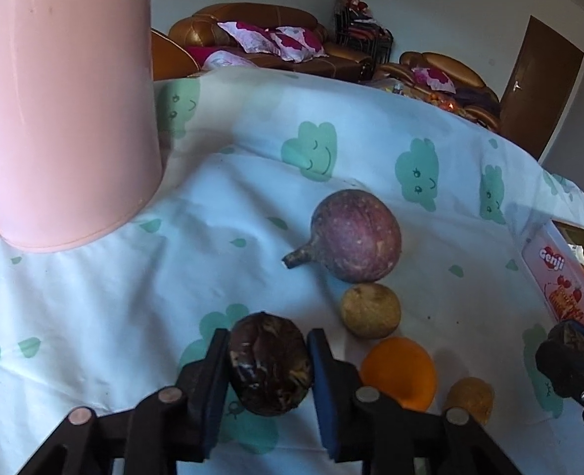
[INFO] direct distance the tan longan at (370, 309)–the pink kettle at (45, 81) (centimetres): 18.0
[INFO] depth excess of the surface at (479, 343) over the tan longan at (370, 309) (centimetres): 2.3
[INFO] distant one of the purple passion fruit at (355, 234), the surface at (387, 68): surface at (387, 68)
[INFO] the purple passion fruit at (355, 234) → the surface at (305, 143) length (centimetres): 11.8
